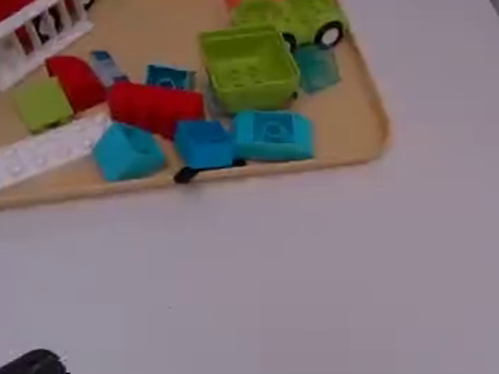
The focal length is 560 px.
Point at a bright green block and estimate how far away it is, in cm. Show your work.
Position in the image: (41, 104)
Endpoints: (33, 81), (52, 127)
Size in the image = √((52 − 33)² + (127 − 81)²) = 50 px
Physical size ≈ 3.5 cm
Distance = focal length × physical size / size in the image = 560 × 3.5 / 50 = 39.2 cm
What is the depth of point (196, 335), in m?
0.335
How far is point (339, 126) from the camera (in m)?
0.448
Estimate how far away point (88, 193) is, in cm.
37.4
